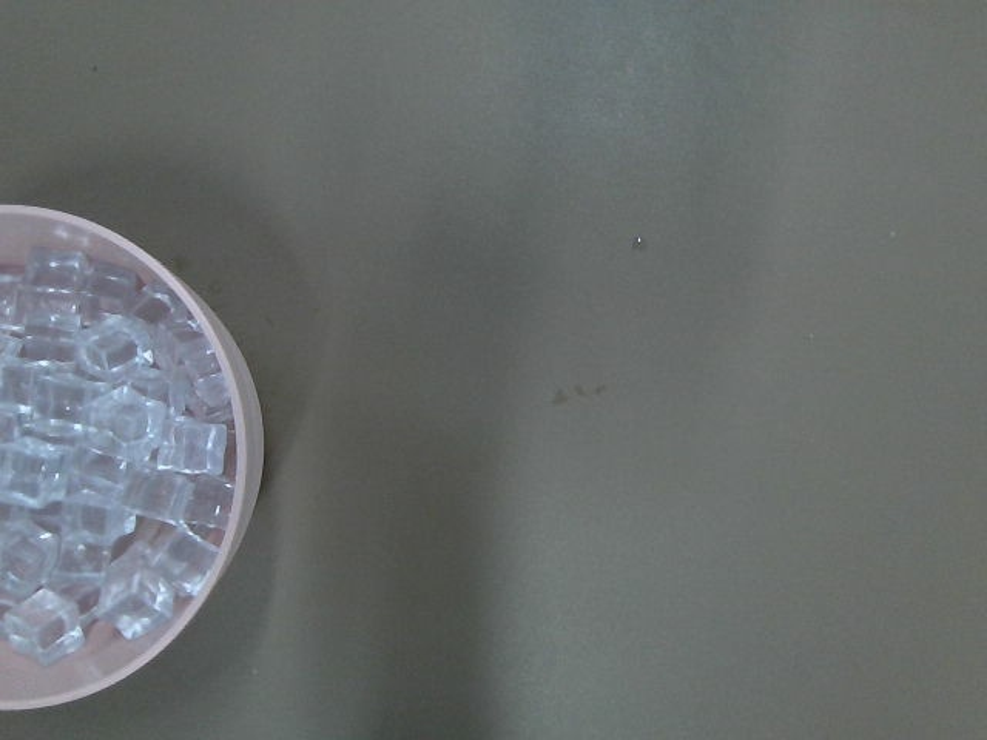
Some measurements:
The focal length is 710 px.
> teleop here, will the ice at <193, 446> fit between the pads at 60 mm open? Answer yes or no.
Yes
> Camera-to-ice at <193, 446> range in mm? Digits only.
313
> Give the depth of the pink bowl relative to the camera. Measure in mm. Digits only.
301
